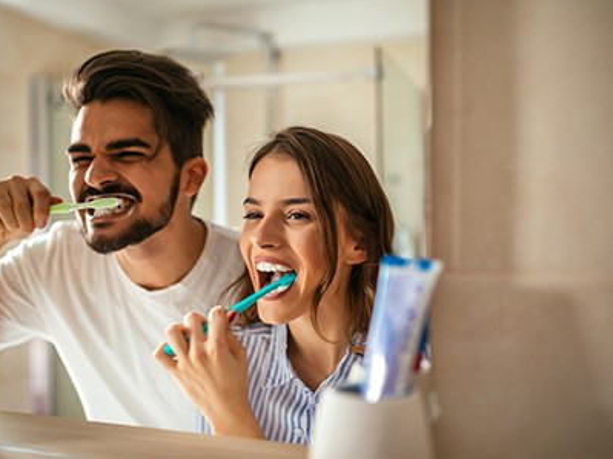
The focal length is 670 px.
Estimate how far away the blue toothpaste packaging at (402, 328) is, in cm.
36.3
